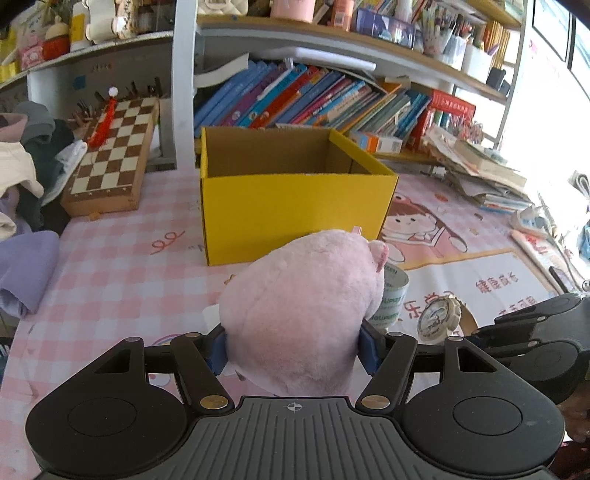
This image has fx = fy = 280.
Input: Depth to the spot at <68, 195>, please. Tell me briefly.
Output: Around 33.8 cm.
Input: How far does the camera sit from the spot at <477, 200>? Tell me briefly.
Output: Its depth is about 59.3 cm.
Input: Has the spot at <128, 344> got more than 4 cm of space between it and the camera?
Output: yes
